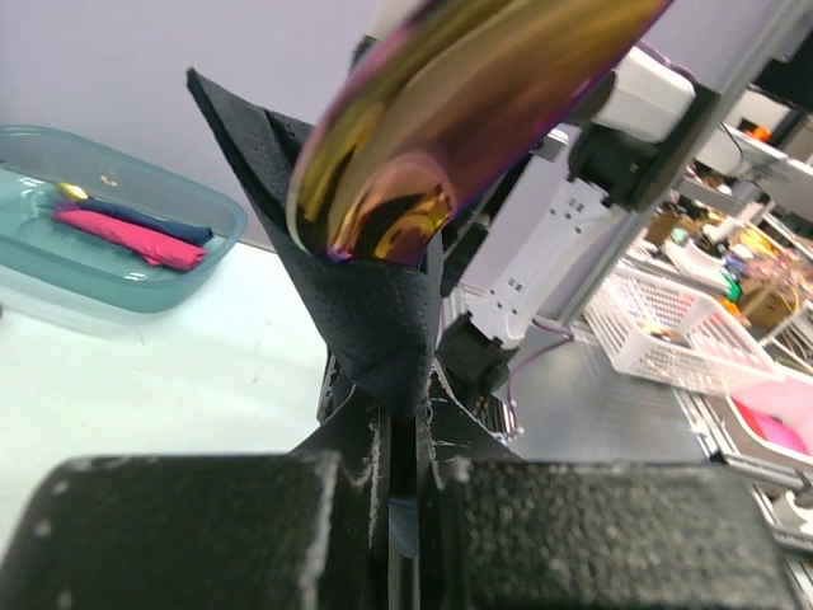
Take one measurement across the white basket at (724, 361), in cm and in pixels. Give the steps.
Actual size ~ 36.6 cm
Edges: (587, 308), (779, 369)
Size in pixels = sqrt((779 - 587)**2 + (369 - 308)**2) = 201 px
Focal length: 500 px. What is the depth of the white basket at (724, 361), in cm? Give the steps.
Depth = focal length * actual size / size in pixels = 500 * 36.6 / 201 = 91.0 cm
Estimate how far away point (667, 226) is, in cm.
136.3
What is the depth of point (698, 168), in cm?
86.5
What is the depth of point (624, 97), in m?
0.38
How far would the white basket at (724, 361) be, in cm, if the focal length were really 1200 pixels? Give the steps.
Depth = focal length * actual size / size in pixels = 1200 * 36.6 / 201 = 218.5 cm
